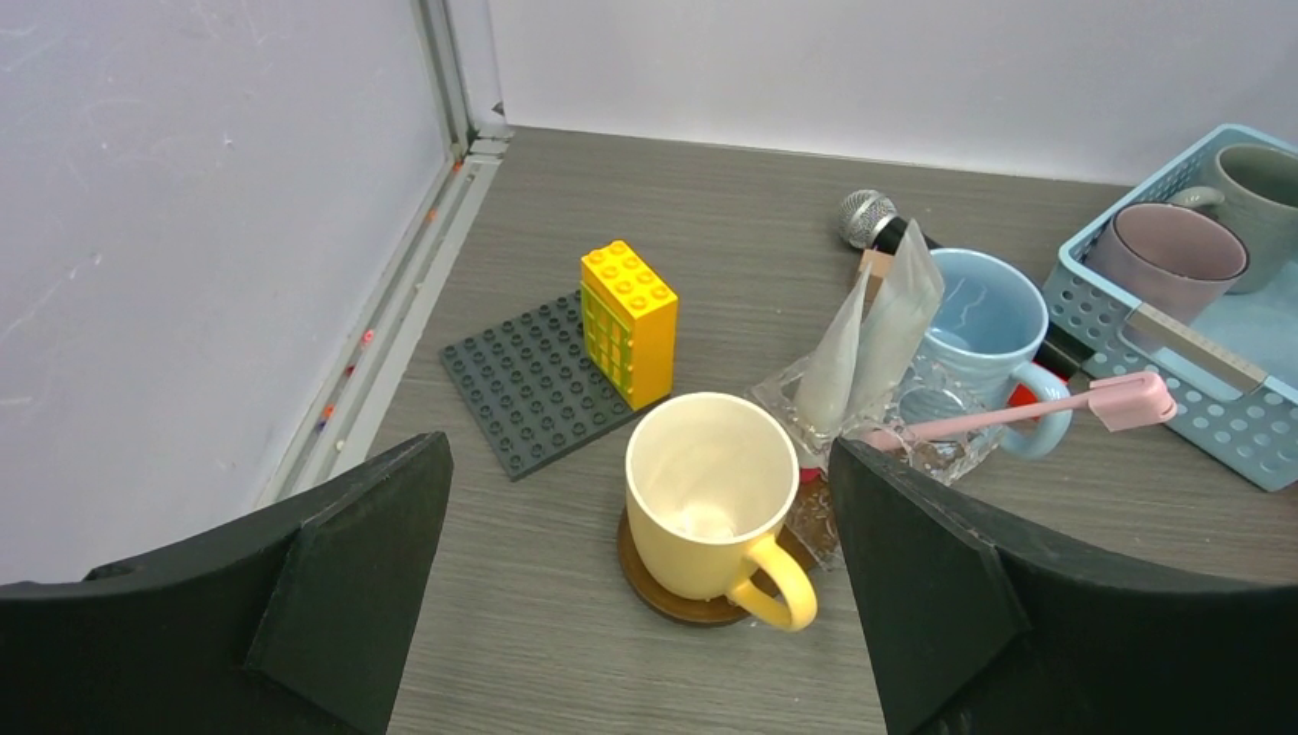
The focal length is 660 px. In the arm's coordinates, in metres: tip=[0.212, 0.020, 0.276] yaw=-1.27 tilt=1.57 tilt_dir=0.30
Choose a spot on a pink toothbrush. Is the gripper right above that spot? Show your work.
Pink toothbrush: pixel (1128, 398)
Going straight down, the gripper lands at: (633, 722)
Error right in the image ≈ 0.210 m
Error up in the image ≈ 0.087 m
Image right, in the arm's axes = (cos(yaw), sin(yaw)) = (cos(-1.27), sin(-1.27)) = (0.296, -0.955)
Image up, in the arm's axes = (-sin(yaw), cos(yaw)) = (0.955, 0.296)
Move = error right × image right + error up × image up = 0.210 × (0.296, -0.955) + 0.087 × (0.955, 0.296) = (0.145, -0.175) m
Target = tip + move = (0.212, 0.020) + (0.145, -0.175) = (0.357, -0.155) m
Distance to move = √(0.145² + (-0.175)²) = 0.227 m
Lined up (within 0.02 m)? 0.227 ≥ 0.02, so no
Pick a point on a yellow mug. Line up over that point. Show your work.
Yellow mug: pixel (709, 450)
Going straight down, the gripper lands at: (633, 722)
Error right in the image ≈ 0.040 m
Error up in the image ≈ 0.114 m
Image right, in the arm's axes = (cos(yaw), sin(yaw)) = (cos(-1.27), sin(-1.27)) = (0.296, -0.955)
Image up, in the arm's axes = (-sin(yaw), cos(yaw)) = (0.955, 0.296)
Move = error right × image right + error up × image up = 0.040 × (0.296, -0.955) + 0.114 × (0.955, 0.296) = (0.121, -0.004) m
Target = tip + move = (0.212, 0.020) + (0.121, -0.004) = (0.333, 0.016) m
Distance to move = √(0.121² + (-0.004)²) = 0.121 m
Lined up before the move (within 0.02 m)? 0.121 ≥ 0.02, so no
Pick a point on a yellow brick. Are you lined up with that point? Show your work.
Yellow brick: pixel (628, 299)
Going straight down, the gripper lands at: (633, 722)
Error right in the image ≈ -0.006 m
Error up in the image ≈ 0.208 m
Image right, in the arm's axes = (cos(yaw), sin(yaw)) = (cos(-1.27), sin(-1.27)) = (0.296, -0.955)
Image up, in the arm's axes = (-sin(yaw), cos(yaw)) = (0.955, 0.296)
Move = error right × image right + error up × image up = -0.006 × (0.296, -0.955) + 0.208 × (0.955, 0.296) = (0.197, 0.067) m
Target = tip + move = (0.212, 0.020) + (0.197, 0.067) = (0.409, 0.087) m
Distance to move = √(0.197² + 0.067²) = 0.208 m
Lined up (within 0.02 m)? 0.208 ≥ 0.02, so no
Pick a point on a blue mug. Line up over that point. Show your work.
Blue mug: pixel (984, 336)
Going straight down, the gripper lands at: (633, 722)
Error right in the image ≈ 0.238 m
Error up in the image ≈ 0.224 m
Image right, in the arm's axes = (cos(yaw), sin(yaw)) = (cos(-1.27), sin(-1.27)) = (0.296, -0.955)
Image up, in the arm's axes = (-sin(yaw), cos(yaw)) = (0.955, 0.296)
Move = error right × image right + error up × image up = 0.238 × (0.296, -0.955) + 0.224 × (0.955, 0.296) = (0.284, -0.161) m
Target = tip + move = (0.212, 0.020) + (0.284, -0.161) = (0.496, -0.141) m
Distance to move = √(0.284² + (-0.161)²) = 0.326 m
Lined up before the move (within 0.02 m)? 0.326 ≥ 0.02, so no
